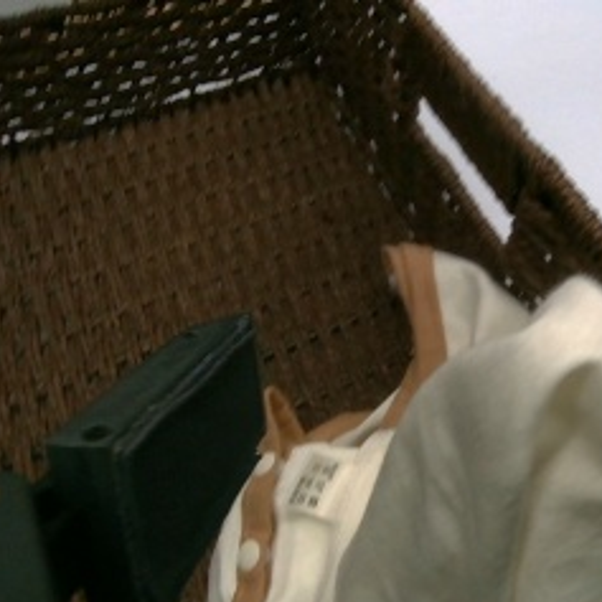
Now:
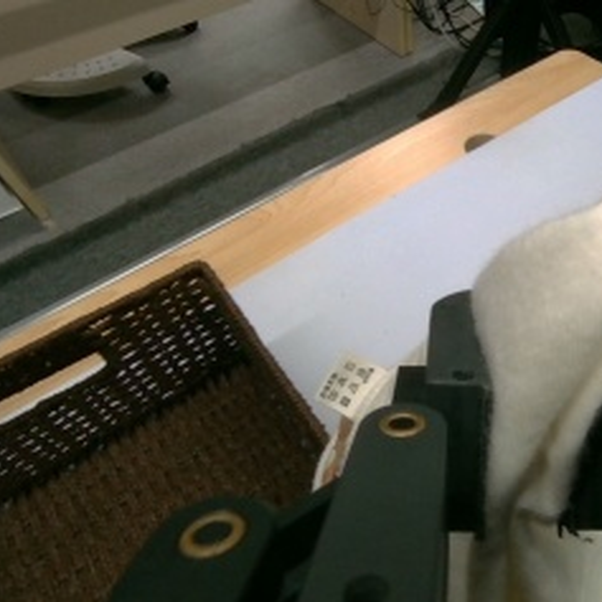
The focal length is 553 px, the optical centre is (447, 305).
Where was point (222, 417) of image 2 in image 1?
[271, 124]
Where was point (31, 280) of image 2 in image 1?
hidden
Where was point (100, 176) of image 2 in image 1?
hidden
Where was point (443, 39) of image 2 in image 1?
out of view
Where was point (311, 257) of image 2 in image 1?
out of view
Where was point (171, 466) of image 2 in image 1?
[197, 161]
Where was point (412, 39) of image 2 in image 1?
out of view
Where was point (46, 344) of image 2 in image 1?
out of view
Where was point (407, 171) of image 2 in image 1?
out of view
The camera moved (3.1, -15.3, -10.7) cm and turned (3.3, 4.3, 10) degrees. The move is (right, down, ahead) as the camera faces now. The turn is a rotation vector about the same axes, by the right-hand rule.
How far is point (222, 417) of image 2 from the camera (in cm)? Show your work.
Same point in image 1: (271, 124)
Lens distortion: small
With the camera's turn undone = (271, 124) rotated by (-3.3, -4.3, -10) degrees = (201, 191)
Parallax in y = 191 - 417 = -226 px
Pixels from centre = 191 - 305 = -114 px
Depth = (focal length × move down - pixels from centre × move ahead) / parallax = (553 × (-15.3) - (-114) × (-10.7)) / (-226) = (-8460.9 - 1219.8) / (-226) = -9680.7 / (-226) = 42.8 cm
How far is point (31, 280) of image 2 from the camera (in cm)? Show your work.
Same point in image 1: hidden, so can't triangulate
Depth by eye ≈ 129.6 cm
